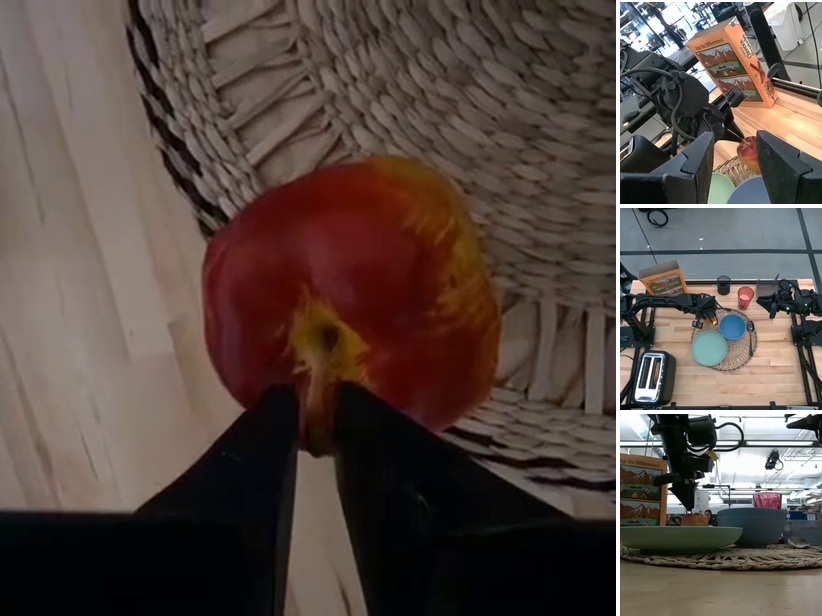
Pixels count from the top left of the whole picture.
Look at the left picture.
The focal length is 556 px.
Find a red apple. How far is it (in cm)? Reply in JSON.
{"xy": [356, 293], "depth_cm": 11.1}
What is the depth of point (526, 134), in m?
0.170
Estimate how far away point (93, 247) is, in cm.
23.8
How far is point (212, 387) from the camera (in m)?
0.230
